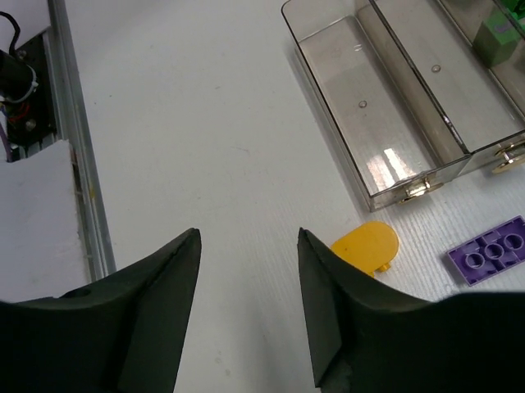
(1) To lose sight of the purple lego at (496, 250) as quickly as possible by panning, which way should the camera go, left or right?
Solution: left
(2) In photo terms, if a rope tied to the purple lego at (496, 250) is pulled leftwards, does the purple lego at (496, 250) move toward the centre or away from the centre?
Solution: toward the centre
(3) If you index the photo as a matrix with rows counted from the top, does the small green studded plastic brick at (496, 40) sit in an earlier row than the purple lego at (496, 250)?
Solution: yes
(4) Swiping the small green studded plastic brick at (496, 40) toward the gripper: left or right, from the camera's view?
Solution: left
